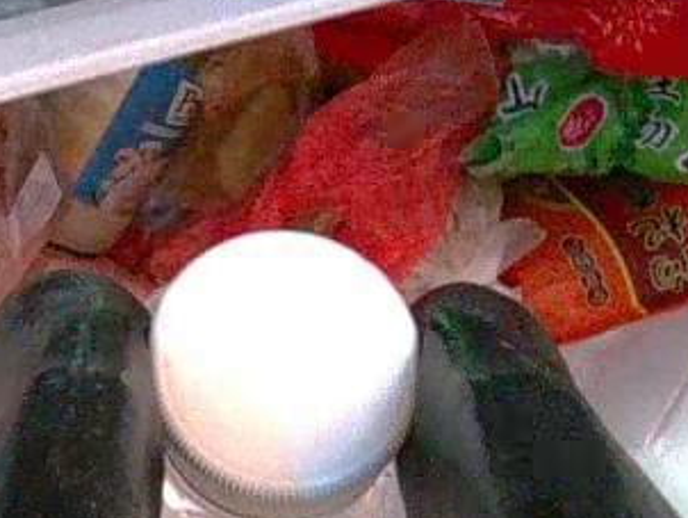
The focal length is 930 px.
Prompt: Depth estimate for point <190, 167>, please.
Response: Point <190, 167> sits about 18.2 in away.

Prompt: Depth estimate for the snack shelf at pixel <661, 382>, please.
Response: The snack shelf at pixel <661, 382> sits about 26.2 in away.

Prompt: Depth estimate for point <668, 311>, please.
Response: Point <668, 311> sits about 19.5 in away.

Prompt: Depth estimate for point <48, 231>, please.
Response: Point <48, 231> sits about 16.2 in away.

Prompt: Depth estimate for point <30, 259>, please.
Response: Point <30, 259> sits about 15.9 in away.

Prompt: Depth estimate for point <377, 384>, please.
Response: Point <377, 384> sits about 3.5 in away.

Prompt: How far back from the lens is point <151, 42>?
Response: Somewhere near 11.5 in.

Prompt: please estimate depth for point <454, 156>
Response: Roughly 17.0 in.

